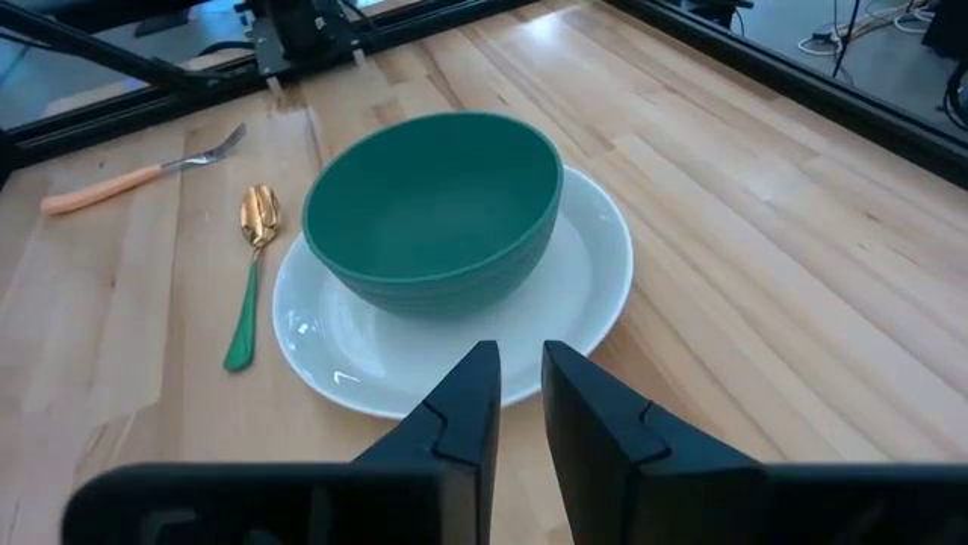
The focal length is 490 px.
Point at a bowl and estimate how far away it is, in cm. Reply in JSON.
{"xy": [431, 206], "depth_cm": 34.8}
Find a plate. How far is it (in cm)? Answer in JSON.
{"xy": [371, 356], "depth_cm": 29.4}
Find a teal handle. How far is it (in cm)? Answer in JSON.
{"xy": [244, 339], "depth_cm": 32.4}
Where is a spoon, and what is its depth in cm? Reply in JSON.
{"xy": [260, 217], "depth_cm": 39.3}
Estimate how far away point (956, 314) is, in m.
0.261
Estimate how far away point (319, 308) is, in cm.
31.8
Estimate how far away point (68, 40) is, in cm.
50.4
